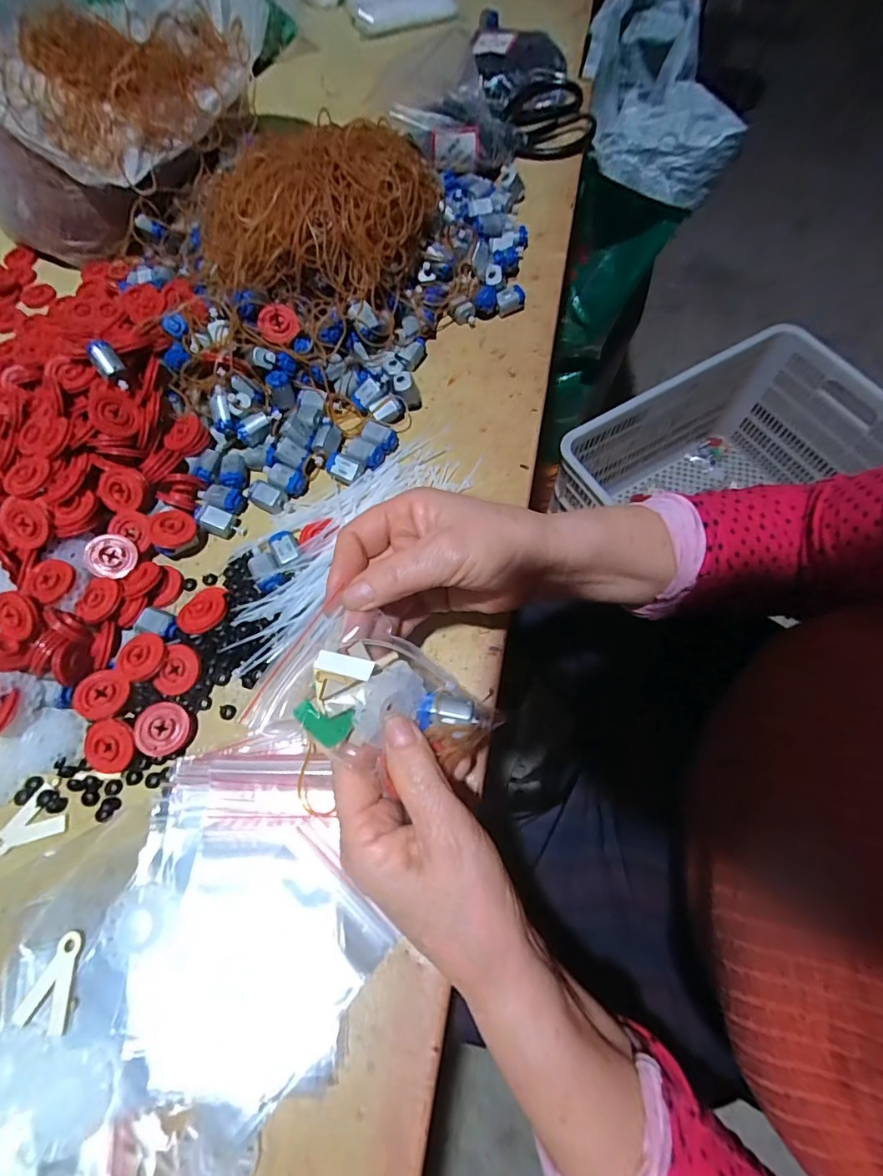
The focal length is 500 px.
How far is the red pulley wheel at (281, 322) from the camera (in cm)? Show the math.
Edges: (280, 302), (280, 347)
Physical size ≈ 3.6 cm
Size in the image = 347 - 302 = 45 px
Distance = focal length * physical size / size in the image = 500 * 3.6 / 45 = 40.0 cm
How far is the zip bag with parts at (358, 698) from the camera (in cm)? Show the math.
Edges: (274, 662), (495, 723)
Physical size ≈ 11.0 cm
Size in the image = sqrt((495 - 274)^2 + (723 - 662)^2) = 229 px
Distance = focal length * physical size / size in the image = 500 * 11.0 / 229 = 24.0 cm
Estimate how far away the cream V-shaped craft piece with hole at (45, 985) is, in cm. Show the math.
Edges: (75, 930), (49, 1034)
Physical size ≈ 5.9 cm
Size in the image = sqrt((75 - 49)^2 + (1034 - 930)^2) = 107 px
Distance = focal length * physical size / size in the image = 500 * 5.9 / 107 = 27.6 cm
